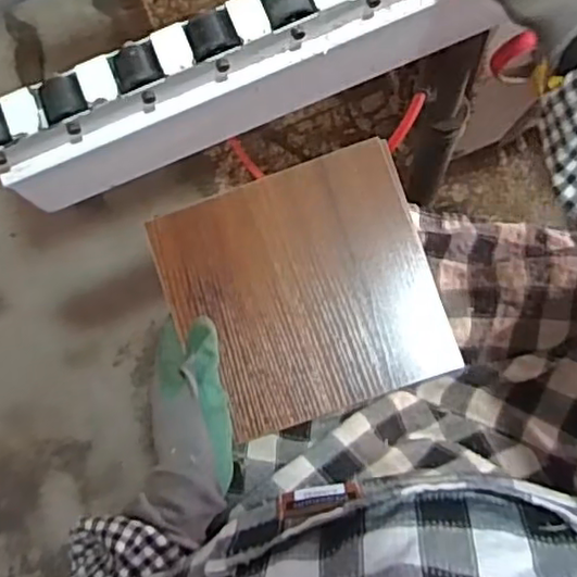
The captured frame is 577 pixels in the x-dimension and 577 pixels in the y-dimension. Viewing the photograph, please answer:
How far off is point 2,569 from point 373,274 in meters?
1.12

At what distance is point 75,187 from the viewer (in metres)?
0.49

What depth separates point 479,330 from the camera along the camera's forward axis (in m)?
0.56

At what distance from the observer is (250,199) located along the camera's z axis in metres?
0.54

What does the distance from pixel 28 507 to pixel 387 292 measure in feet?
3.42

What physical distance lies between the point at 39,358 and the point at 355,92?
31.51 inches

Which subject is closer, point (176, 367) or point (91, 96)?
point (91, 96)

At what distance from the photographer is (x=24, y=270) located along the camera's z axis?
139.8 cm

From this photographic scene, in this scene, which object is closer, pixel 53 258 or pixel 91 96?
pixel 91 96

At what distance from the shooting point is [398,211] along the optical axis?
0.52 metres

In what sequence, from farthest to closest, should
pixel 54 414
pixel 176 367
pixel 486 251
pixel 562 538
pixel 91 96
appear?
pixel 54 414 > pixel 486 251 > pixel 176 367 > pixel 91 96 > pixel 562 538

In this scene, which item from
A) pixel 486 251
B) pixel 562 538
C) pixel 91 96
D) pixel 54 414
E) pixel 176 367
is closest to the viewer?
pixel 562 538

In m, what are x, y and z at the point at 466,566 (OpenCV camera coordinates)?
(0.071, 0.111, 0.277)

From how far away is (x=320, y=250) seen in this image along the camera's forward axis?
20.86 inches

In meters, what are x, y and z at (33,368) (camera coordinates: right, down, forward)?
(-0.490, 0.154, 1.352)

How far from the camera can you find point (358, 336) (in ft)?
1.70

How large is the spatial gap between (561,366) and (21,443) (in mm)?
1080

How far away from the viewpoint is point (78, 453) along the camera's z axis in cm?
131.6

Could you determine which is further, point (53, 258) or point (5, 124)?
point (53, 258)

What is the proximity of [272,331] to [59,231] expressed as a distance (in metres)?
1.02

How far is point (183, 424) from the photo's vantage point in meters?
0.49

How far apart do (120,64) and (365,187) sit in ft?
0.65

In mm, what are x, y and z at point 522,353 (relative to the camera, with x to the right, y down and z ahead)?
(193, 54, 577)
